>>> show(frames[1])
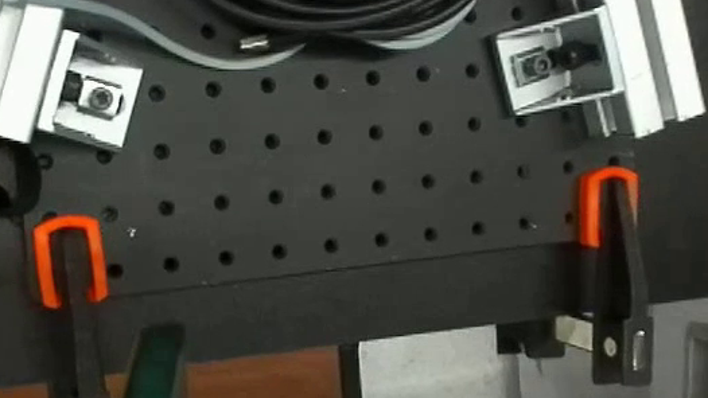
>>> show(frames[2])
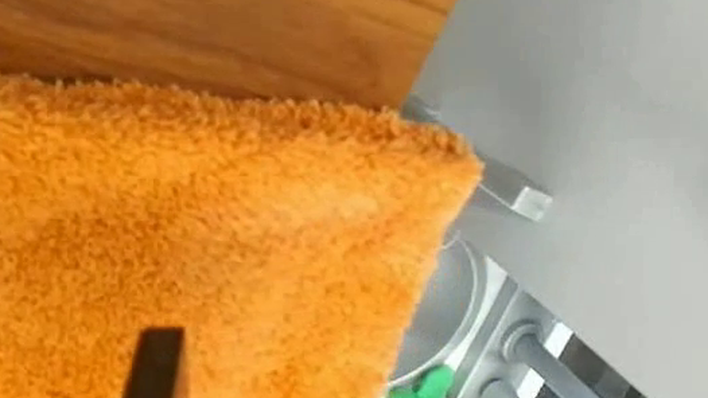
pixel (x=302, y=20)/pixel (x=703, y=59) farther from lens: pixel (x=703, y=59)
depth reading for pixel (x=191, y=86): 0.269 meters
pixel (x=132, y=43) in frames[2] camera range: 0.257 meters
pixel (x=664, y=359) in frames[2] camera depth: 0.400 meters
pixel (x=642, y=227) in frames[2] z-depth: 0.420 meters
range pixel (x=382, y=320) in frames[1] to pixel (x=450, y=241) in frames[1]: 0.052 meters
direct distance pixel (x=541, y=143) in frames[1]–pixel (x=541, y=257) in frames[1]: 0.060 meters
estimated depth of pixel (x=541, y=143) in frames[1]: 0.511 meters
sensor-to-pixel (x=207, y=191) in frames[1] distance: 0.455 meters
